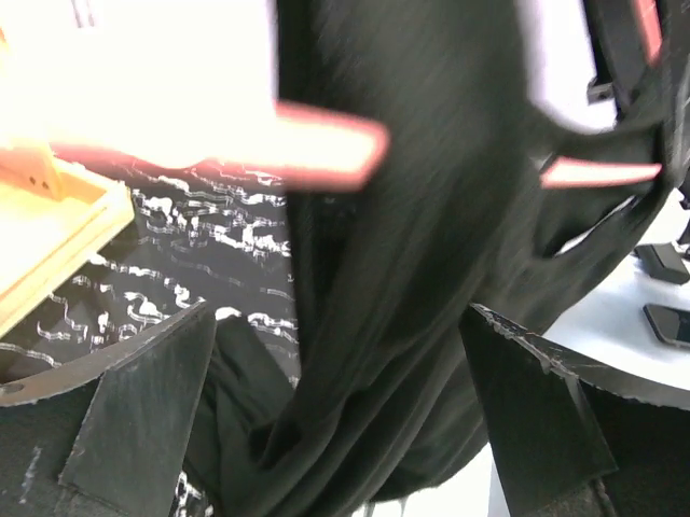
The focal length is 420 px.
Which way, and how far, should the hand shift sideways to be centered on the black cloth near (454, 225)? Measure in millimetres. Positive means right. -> 37
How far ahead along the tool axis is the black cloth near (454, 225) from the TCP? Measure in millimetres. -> 16
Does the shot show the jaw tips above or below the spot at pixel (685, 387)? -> above
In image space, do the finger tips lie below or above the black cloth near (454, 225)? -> below
